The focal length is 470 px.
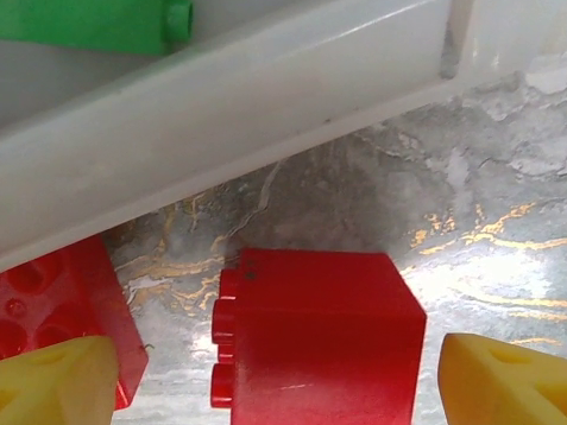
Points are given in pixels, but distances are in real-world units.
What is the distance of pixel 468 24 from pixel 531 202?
0.235ft

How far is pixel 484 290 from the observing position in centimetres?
12.8

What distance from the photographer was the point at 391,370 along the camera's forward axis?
0.097 m

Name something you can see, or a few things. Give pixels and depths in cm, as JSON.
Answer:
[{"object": "containers", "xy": [239, 128], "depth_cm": 7.2}, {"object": "red lego", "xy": [316, 347], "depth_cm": 9.6}]

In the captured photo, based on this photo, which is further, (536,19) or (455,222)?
(455,222)

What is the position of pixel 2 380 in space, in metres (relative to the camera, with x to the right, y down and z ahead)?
(-0.043, 0.026, 0.072)

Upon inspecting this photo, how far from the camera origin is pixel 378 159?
11.6 centimetres

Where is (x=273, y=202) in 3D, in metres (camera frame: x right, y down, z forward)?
(-0.002, -0.003, 0.118)

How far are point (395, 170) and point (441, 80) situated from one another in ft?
0.146

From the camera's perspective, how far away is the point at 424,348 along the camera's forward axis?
0.435 feet

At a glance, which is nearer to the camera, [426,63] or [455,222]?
[426,63]

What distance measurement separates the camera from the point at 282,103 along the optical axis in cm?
7.0

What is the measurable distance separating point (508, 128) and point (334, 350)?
0.069 meters

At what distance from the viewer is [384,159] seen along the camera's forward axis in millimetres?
116

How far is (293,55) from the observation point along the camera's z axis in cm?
6.4

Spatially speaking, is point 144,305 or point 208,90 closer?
point 208,90

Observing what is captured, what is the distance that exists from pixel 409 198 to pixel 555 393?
0.187ft

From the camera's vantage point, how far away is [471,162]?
0.117 metres
